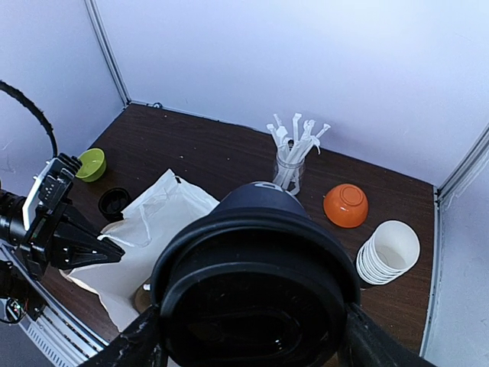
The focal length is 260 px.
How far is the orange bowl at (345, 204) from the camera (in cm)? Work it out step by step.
Real size ≈ 10.4 cm
Edges: (345, 183), (345, 227)
Size in pixels = 227 - 183 = 44 px
Distance from the camera = focal length × real size / size in pixels = 260 × 10.4 / 44 = 61.5 cm
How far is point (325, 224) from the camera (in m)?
0.60
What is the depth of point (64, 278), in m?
0.52
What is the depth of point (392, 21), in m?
0.41
